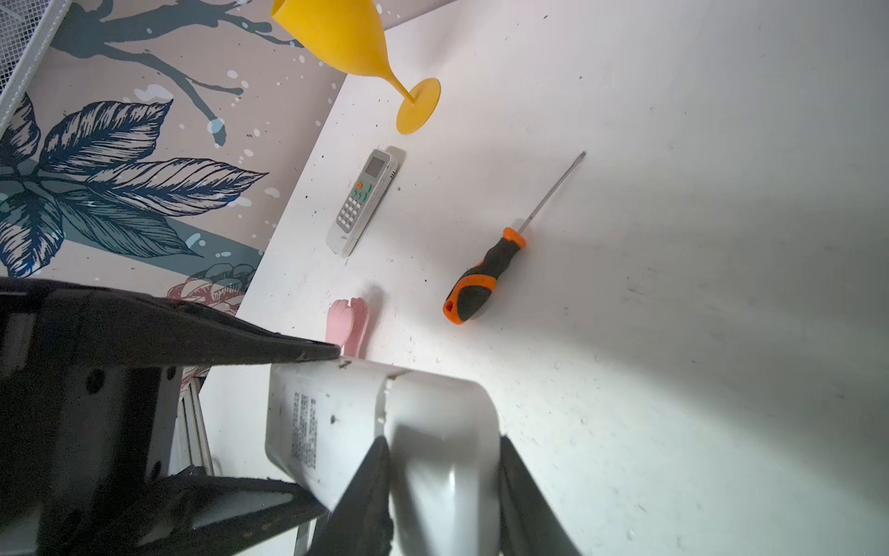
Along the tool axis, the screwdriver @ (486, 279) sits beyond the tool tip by 14.1 cm.
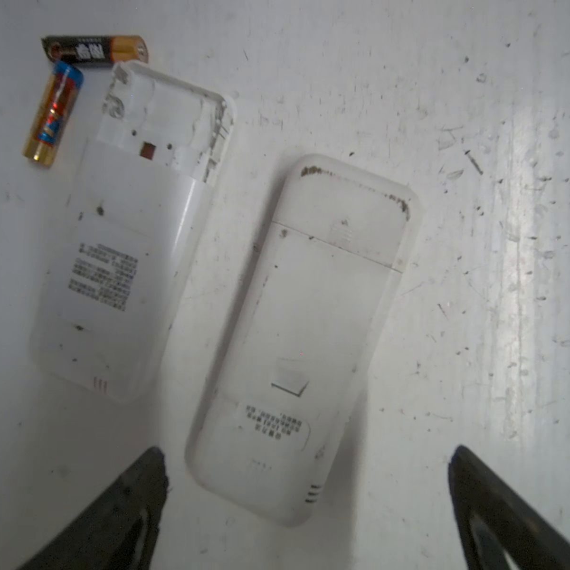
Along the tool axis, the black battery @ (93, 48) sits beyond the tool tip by 10.2 cm.
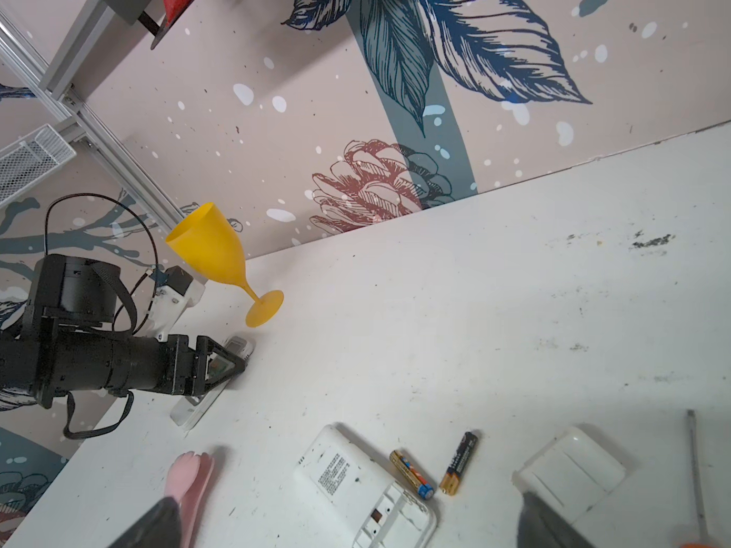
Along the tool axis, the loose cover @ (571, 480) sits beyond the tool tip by 8.6 cm.
